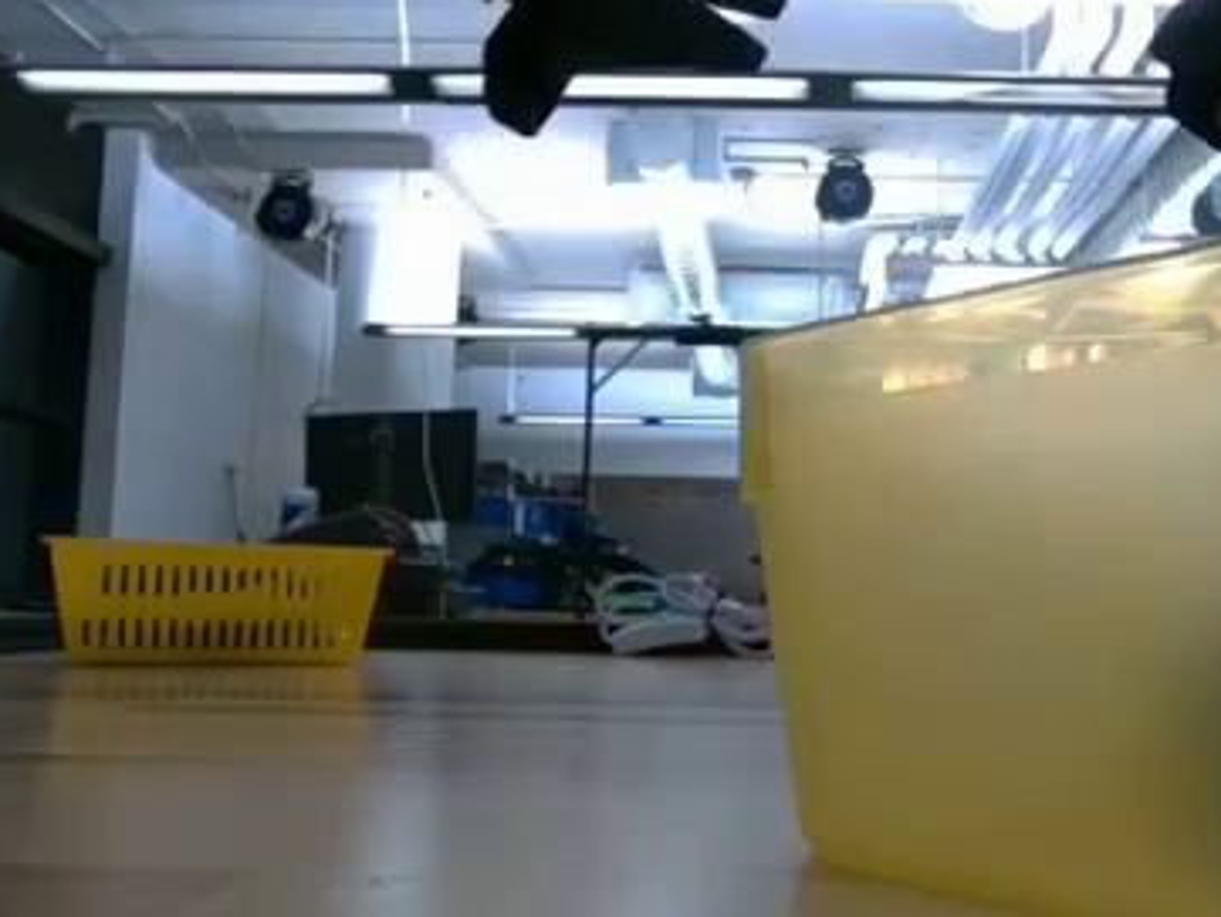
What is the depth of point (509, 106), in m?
0.450
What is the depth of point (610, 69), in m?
0.417
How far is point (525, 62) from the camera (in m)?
0.463
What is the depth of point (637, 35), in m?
0.409
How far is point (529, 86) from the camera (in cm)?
43.6
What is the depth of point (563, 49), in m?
0.407
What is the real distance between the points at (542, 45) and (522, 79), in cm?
1.7
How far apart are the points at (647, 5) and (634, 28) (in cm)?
1.2
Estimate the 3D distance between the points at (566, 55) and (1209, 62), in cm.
24.0
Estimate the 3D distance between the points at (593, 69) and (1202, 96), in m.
0.286
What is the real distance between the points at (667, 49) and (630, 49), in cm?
1.4
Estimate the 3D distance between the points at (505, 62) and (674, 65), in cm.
7.2
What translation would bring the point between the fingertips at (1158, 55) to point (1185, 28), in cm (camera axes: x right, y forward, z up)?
0.8, -0.4, 0.8
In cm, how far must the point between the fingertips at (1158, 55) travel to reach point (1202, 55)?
1.7
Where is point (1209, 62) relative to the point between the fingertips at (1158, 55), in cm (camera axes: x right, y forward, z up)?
2.1, 0.6, 0.0
